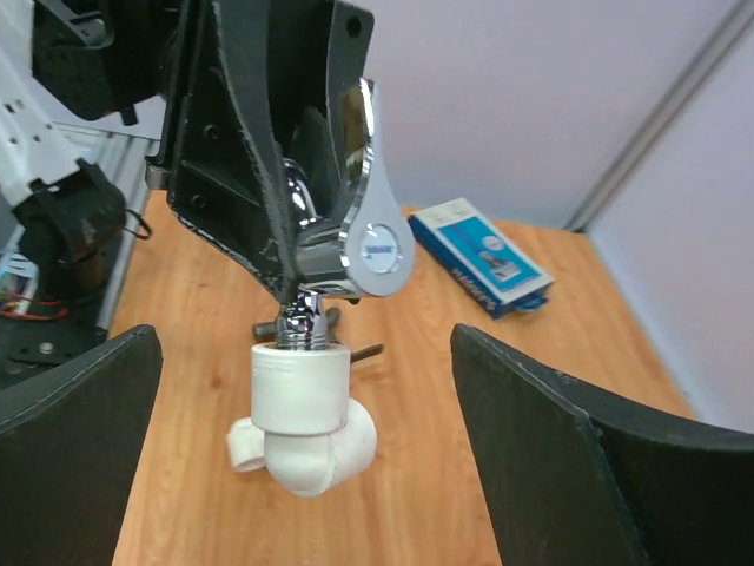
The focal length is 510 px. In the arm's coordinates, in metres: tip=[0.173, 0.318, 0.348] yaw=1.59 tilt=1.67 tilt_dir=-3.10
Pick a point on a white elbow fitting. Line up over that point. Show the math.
White elbow fitting: at (306, 435)
Going straight down, the gripper lands at: (269, 402)
Gap right in the image ≈ 0.015 m
Gap up in the image ≈ -0.006 m
Image right, in the arm's axes = (cos(yaw), sin(yaw)) = (cos(1.59), sin(1.59)) = (-0.019, 1.000)
Image up, in the arm's axes = (-sin(yaw), cos(yaw)) = (-1.000, -0.019)
Move = gap right × image right + gap up × image up = 0.015 × (-0.019, 1.000) + (-0.006) × (-1.000, -0.019) = (0.006, 0.015) m
Target = tip + move = (0.173, 0.318) + (0.006, 0.015) = (0.179, 0.333) m
Length of the move = √(0.006² + 0.015²) = 0.016 m
Already lined up (within 0.02 m)? 0.016 < 0.02, so yes
